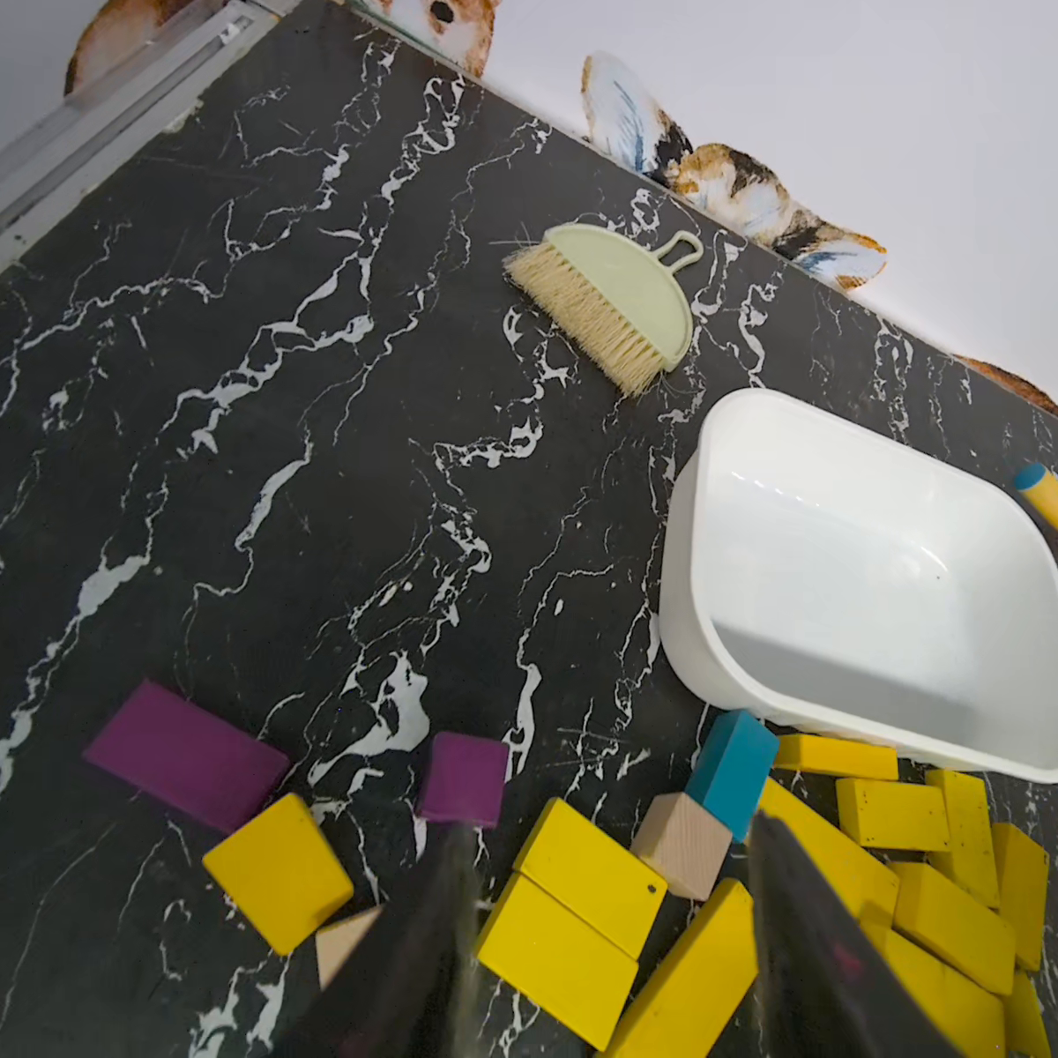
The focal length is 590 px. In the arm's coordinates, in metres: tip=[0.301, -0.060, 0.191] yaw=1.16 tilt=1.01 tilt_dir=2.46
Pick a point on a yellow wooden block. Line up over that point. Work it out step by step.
Yellow wooden block: at (543, 949)
Spot straight below the gripper: (444, 851)
Error right in the image ≈ 0.040 m
Error up in the image ≈ -0.032 m
Image right, in the arm's axes = (cos(yaw), sin(yaw)) = (cos(1.16), sin(1.16)) = (0.399, 0.917)
Image up, in the arm's axes = (-sin(yaw), cos(yaw)) = (-0.917, 0.399)
Move = error right × image right + error up × image up = 0.040 × (0.399, 0.917) + (-0.032) × (-0.917, 0.399) = (0.045, 0.024) m
New position = tip + move = (0.301, -0.060) + (0.045, 0.024) = (0.346, -0.036) m
Length of the move = √(0.045² + 0.024²) = 0.051 m
Already lined up (within 0.02 m)? 0.051 ≥ 0.02, so no
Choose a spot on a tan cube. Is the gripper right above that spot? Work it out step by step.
Tan cube: at (678, 843)
Spot straight below the gripper: (444, 851)
Error right in the image ≈ 0.092 m
Error up in the image ≈ 0.003 m
Image right, in the arm's axes = (cos(yaw), sin(yaw)) = (cos(1.16), sin(1.16)) = (0.399, 0.917)
Image up, in the arm's axes = (-sin(yaw), cos(yaw)) = (-0.917, 0.399)
Move = error right × image right + error up × image up = 0.092 × (0.399, 0.917) + 0.003 × (-0.917, 0.399) = (0.034, 0.086) m
New position = tip + move = (0.301, -0.060) + (0.034, 0.086) = (0.335, 0.026) m
Length of the move = √(0.034² + 0.086²) = 0.092 m
Lined up (within 0.02 m)? 0.092 ≥ 0.02, so no
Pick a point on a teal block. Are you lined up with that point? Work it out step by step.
Teal block: at (737, 755)
Spot straight below the gripper: (444, 851)
Error right in the image ≈ 0.126 m
Error up in the image ≈ 0.037 m
Image right, in the arm's axes = (cos(yaw), sin(yaw)) = (cos(1.16), sin(1.16)) = (0.399, 0.917)
Image up, in the arm's axes = (-sin(yaw), cos(yaw)) = (-0.917, 0.399)
Move = error right × image right + error up × image up = 0.126 × (0.399, 0.917) + 0.037 × (-0.917, 0.399) = (0.016, 0.130) m
New position = tip + move = (0.301, -0.060) + (0.016, 0.130) = (0.317, 0.070) m
Length of the move = √(0.016² + 0.130²) = 0.131 m
Lined up (within 0.02 m)? 0.131 ≥ 0.02, so no
